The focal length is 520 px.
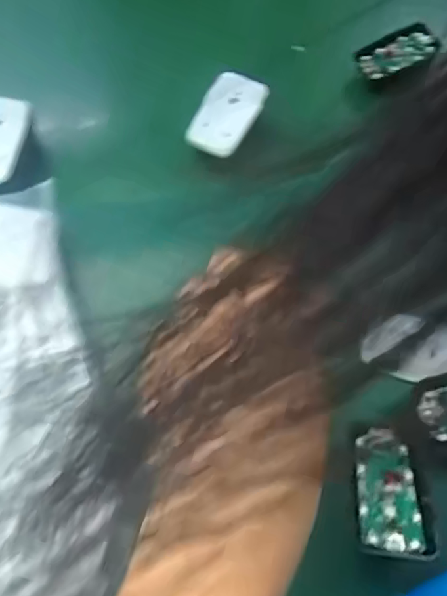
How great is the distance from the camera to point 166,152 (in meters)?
0.685

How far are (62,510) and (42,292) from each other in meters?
0.123

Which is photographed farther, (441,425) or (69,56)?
(69,56)

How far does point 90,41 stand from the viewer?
0.618 meters

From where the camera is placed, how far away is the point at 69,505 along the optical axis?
0.301 meters

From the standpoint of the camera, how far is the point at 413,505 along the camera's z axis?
11.62 inches

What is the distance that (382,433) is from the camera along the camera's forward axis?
0.320 metres

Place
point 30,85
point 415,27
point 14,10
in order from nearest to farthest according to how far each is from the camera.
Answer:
point 415,27, point 14,10, point 30,85

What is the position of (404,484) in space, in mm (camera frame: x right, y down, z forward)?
(100, 101, 302)

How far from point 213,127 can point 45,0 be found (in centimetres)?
34.4

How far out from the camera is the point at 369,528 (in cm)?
28.8

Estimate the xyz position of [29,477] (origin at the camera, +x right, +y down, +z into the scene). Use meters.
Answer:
(-0.105, 0.096, 0.297)

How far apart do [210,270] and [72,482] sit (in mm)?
159

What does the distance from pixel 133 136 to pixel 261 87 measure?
318 mm

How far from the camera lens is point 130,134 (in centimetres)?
67.7

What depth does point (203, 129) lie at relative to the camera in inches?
15.95

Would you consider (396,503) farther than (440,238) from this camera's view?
No

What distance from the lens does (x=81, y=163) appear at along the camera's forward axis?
69.0 cm

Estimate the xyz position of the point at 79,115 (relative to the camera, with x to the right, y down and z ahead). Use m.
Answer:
(-0.190, -0.243, 0.666)

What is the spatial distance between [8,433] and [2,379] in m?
0.029

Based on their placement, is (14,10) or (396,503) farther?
(14,10)

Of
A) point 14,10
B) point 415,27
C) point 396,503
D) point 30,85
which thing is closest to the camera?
point 396,503
